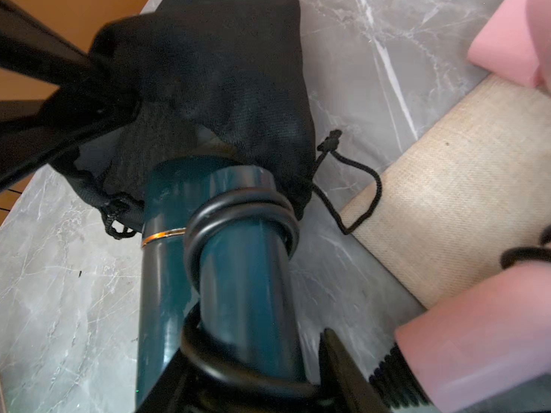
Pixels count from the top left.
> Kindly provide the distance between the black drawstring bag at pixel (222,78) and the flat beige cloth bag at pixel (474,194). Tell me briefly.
~15 centimetres
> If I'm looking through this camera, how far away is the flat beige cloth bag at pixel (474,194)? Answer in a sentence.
That's 15 centimetres.
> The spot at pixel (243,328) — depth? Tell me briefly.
Depth: 7 centimetres.
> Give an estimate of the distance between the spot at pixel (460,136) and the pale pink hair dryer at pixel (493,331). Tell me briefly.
About 11 centimetres apart.
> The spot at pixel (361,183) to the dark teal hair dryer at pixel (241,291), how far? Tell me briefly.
Around 13 centimetres.
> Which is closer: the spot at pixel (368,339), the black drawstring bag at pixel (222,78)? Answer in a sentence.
The black drawstring bag at pixel (222,78) is closer.
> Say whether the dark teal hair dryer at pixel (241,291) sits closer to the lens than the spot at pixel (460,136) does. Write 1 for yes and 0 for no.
1
